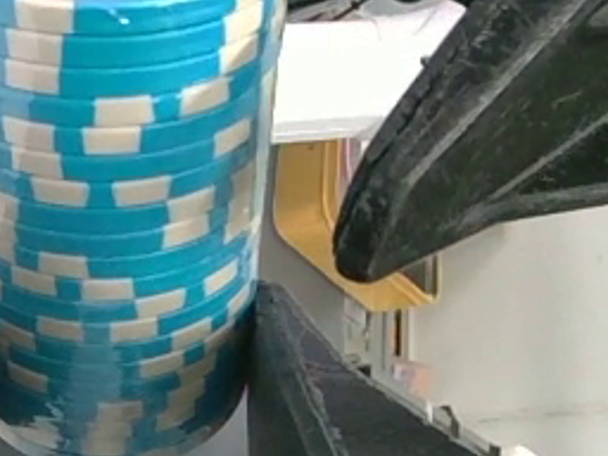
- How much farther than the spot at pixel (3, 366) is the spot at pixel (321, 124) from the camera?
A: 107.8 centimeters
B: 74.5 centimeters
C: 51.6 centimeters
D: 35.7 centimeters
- D
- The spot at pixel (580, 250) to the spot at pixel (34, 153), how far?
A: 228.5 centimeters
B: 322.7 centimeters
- A
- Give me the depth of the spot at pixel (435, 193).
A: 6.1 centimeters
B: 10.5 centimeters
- B
